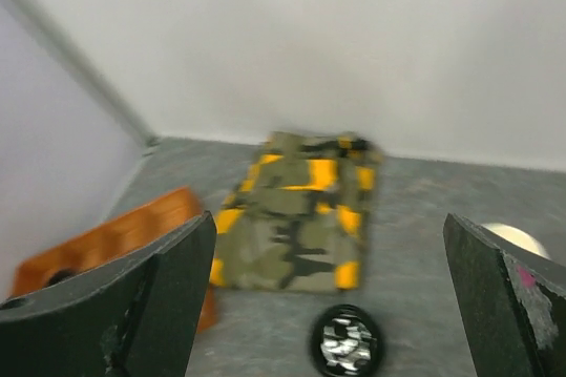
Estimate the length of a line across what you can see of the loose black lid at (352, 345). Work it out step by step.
Physical span ≈ 9.4 cm
Edge pixels: (309, 345), (383, 345)
Apparent span = 383 − 309 = 74 px
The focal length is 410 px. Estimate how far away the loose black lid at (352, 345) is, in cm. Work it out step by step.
Distance = focal length × physical span / apparent span = 410 × 9.4 / 74 = 52.1 cm
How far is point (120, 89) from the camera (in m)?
0.871
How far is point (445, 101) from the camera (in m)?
0.600
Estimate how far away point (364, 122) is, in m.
0.695
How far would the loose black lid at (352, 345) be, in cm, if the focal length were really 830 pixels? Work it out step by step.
Distance = focal length × physical span / apparent span = 830 × 9.4 / 74 = 105.4 cm
